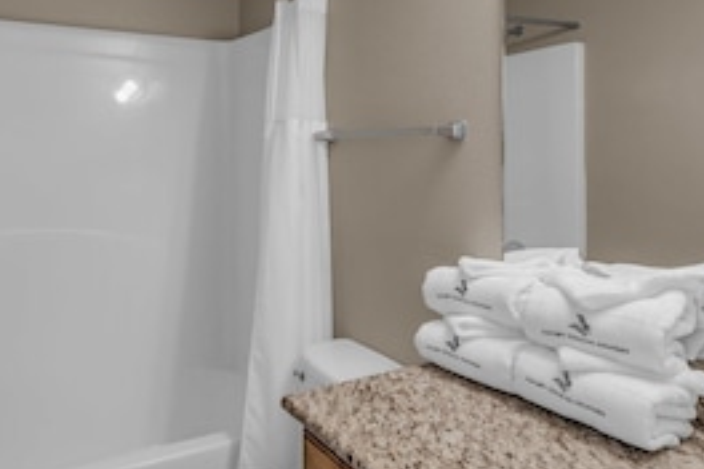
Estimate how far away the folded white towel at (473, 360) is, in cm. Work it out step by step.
Endpoints: (413, 340), (514, 366)
True span ≈ 20.9 cm
Span in pixels = √((514 - 413)² + (366 - 340)²) = 104 px
Focal length ≈ 640 px
Distance from the camera = focal length × true span / span in pixels = 640 × 20.9 / 104 = 128.6 cm
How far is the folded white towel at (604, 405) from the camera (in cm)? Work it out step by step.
Endpoints: (513, 378), (692, 427)
True span ≈ 29.1 cm
Span in pixels = √((692 - 513)² + (427 - 378)²) = 186 px
Distance from the camera = focal length × true span / span in pixels = 640 × 29.1 / 186 = 100.1 cm
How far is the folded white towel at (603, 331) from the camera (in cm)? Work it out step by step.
Endpoints: (512, 309), (694, 322)
True span ≈ 29.7 cm
Span in pixels = √((694 - 512)² + (322 - 309)²) = 182 px
Distance from the camera = focal length × true span / span in pixels = 640 × 29.7 / 182 = 104.4 cm
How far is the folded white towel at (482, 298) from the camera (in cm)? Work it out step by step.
Endpoints: (426, 273), (525, 287)
True span ≈ 20.9 cm
Span in pixels = √((525 - 426)² + (287 - 273)²) = 100 px
Distance from the camera = focal length × true span / span in pixels = 640 × 20.9 / 100 = 133.8 cm
